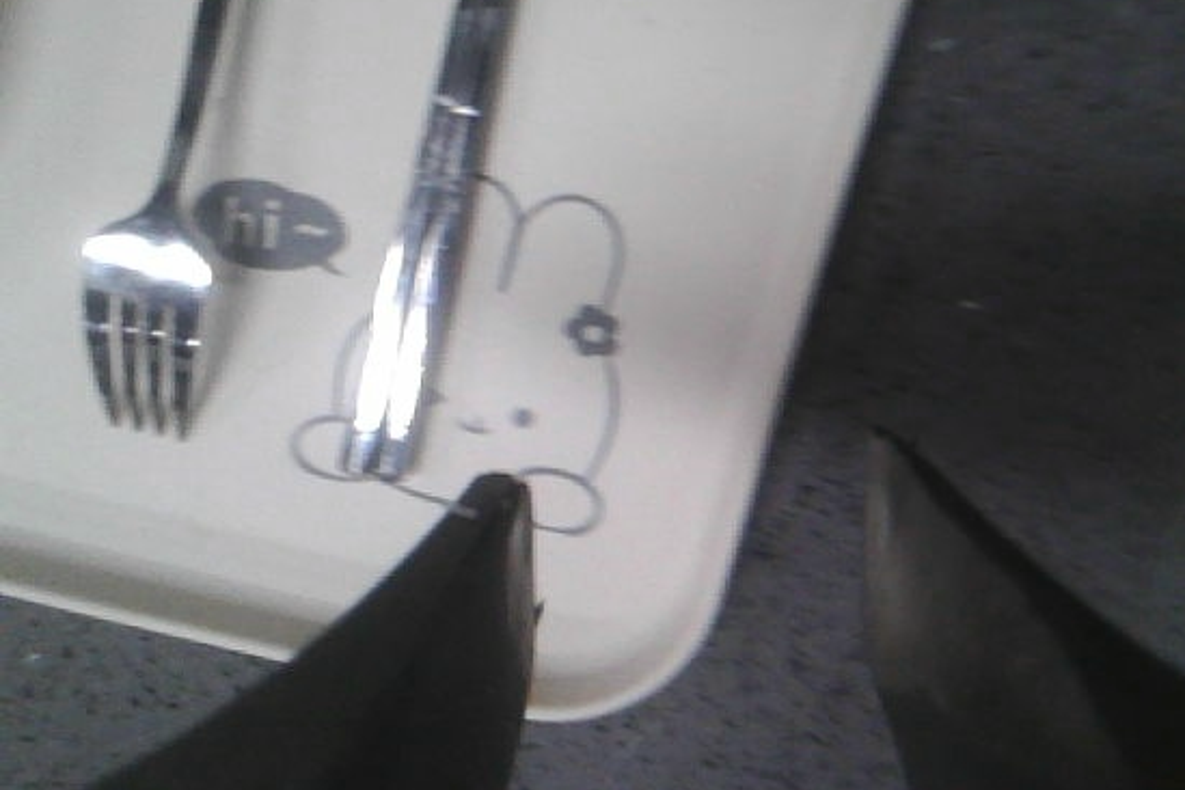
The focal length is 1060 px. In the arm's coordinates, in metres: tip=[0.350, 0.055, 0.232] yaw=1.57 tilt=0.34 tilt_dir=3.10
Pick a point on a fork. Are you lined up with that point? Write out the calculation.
Fork: pixel (145, 277)
Spot straight below the gripper: (699, 393)
Error right in the picture ~ -0.114 m
Error up in the picture ~ 0.028 m
Picture right, in the arm's axes = (cos(yaw), sin(yaw)) = (cos(1.57), sin(1.57)) = (0.001, 1.000)
Picture up, in the arm's axes = (-sin(yaw), cos(yaw)) = (-1.000, 0.001)
Move = error right * picture right + error up * picture up = -0.114 * (0.001, 1.000) + 0.028 * (-1.000, 0.001) = (-0.028, -0.114) m
New position = tip + move = (0.350, 0.055) + (-0.028, -0.114) = (0.322, -0.059) m
Distance to move = sqrt((-0.028)**2 + (-0.114)**2) = 0.117 m
Lined up (within 0.02 m)? 0.117 >= 0.02, so no
